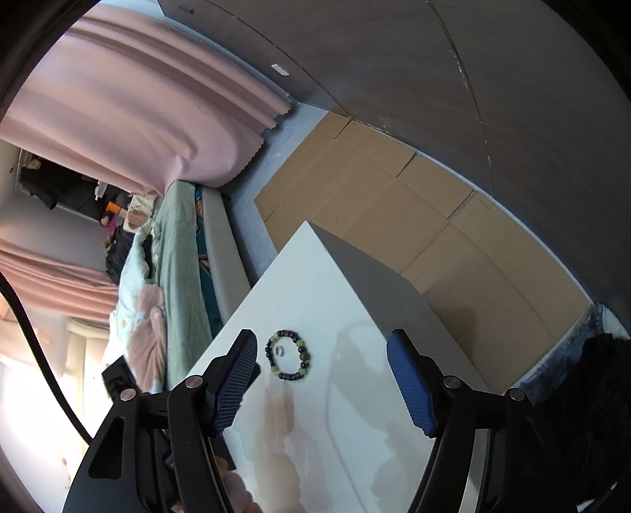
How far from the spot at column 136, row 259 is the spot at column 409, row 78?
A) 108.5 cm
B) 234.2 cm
A
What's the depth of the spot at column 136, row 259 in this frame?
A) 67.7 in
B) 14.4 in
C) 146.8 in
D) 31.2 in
D
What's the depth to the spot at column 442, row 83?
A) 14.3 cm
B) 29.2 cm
B
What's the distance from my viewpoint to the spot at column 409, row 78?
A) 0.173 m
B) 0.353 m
B
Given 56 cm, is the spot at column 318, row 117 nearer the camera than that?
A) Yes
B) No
B
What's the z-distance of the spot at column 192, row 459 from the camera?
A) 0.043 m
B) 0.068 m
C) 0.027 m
A
